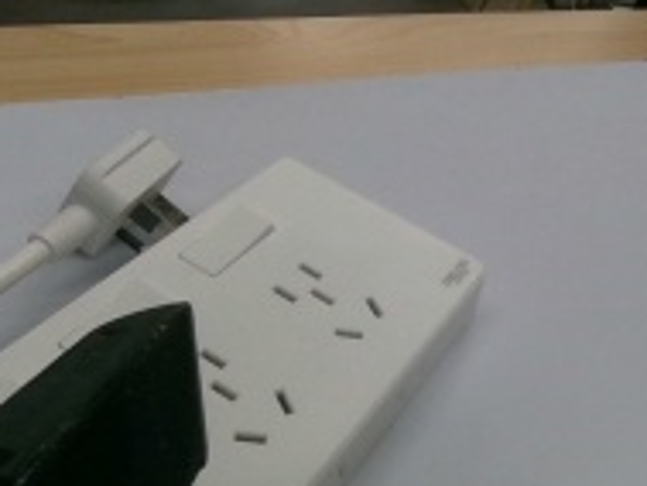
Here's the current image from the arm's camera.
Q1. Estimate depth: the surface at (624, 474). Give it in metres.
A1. 0.218 metres

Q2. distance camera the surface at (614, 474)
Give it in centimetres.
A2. 21.8 centimetres

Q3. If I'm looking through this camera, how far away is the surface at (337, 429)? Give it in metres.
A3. 0.193 metres

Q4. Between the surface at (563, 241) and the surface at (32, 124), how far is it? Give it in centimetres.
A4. 21.4 centimetres

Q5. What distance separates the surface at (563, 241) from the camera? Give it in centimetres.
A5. 29.7 centimetres

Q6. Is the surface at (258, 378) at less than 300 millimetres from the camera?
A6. Yes

